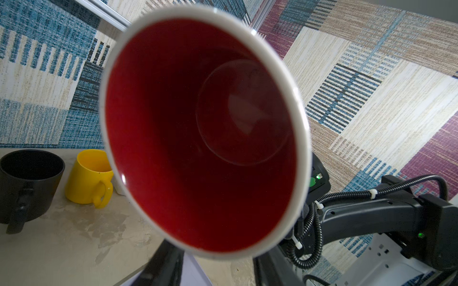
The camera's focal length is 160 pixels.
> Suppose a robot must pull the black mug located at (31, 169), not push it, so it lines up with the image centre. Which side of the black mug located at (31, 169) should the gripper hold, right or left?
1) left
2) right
2)
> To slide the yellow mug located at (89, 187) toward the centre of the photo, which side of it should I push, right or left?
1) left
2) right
1)
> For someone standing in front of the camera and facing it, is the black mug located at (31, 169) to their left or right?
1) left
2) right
2)
